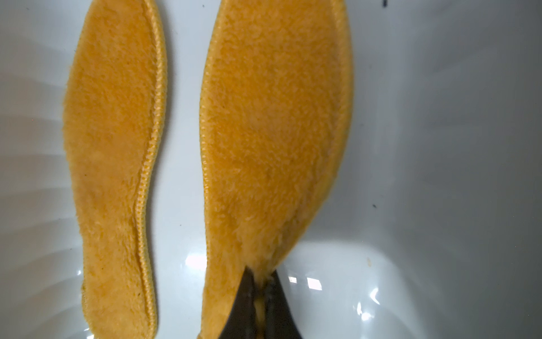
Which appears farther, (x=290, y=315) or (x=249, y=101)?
(x=249, y=101)

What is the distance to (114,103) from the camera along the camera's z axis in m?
0.114

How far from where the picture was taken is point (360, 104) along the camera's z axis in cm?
9.4

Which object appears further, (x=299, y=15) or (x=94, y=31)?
(x=94, y=31)

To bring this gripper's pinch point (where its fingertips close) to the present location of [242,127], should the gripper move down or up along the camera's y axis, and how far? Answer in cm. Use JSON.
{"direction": "up", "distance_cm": 6.8}

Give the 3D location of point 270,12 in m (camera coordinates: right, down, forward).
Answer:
(0.004, -0.067, 0.088)

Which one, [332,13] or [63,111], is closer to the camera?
[332,13]

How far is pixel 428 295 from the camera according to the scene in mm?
85

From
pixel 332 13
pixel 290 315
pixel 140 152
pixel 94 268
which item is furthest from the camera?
pixel 94 268

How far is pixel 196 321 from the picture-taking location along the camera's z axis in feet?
0.420

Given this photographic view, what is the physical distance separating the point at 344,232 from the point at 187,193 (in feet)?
0.309

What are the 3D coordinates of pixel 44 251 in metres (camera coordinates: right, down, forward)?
(-0.148, 0.054, 0.129)

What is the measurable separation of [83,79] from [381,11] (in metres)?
0.171

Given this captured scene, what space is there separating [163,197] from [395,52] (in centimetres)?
14.7

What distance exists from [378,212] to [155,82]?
0.451 feet

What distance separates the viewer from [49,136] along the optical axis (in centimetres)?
12.6

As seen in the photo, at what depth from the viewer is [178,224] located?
0.122 metres

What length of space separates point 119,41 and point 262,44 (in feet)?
0.285

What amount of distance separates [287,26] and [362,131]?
59 mm

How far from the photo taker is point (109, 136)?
11.6 centimetres

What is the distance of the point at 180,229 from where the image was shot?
0.122 metres

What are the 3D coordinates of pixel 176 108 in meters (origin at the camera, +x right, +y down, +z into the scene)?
(-0.051, -0.032, 0.113)

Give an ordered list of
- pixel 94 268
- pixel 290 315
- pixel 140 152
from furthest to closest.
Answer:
pixel 94 268 > pixel 140 152 > pixel 290 315

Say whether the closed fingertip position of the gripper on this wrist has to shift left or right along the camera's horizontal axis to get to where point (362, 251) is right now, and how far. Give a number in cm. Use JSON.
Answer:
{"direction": "right", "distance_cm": 5.3}

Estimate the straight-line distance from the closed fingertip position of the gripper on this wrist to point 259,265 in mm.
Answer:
13

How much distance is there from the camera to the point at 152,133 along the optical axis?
0.361 feet

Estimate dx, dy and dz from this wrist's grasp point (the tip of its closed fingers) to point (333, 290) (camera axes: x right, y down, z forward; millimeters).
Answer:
(40, 15, 13)
